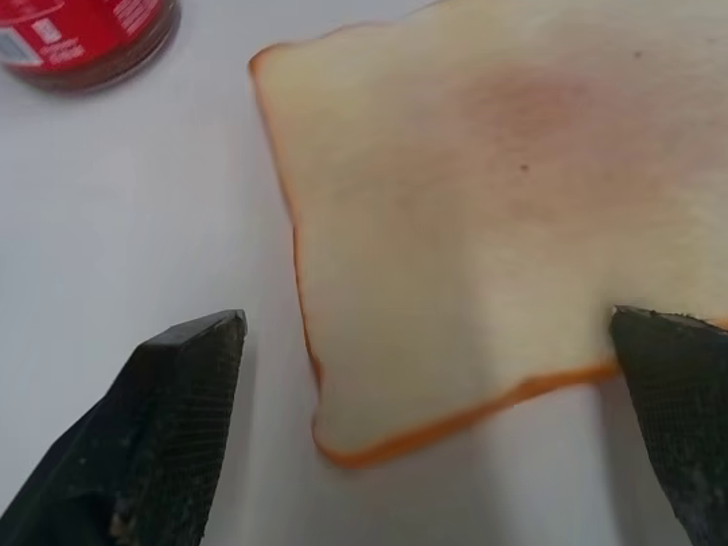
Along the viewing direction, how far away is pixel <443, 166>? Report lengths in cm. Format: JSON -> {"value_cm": 12}
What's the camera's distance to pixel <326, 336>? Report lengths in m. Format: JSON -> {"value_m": 0.11}
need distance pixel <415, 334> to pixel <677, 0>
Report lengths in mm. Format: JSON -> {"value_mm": 110}
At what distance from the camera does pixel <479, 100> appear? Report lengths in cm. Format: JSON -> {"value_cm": 12}
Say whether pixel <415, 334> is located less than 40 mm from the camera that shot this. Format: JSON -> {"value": false}
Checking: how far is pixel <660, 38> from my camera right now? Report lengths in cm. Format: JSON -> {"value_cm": 12}
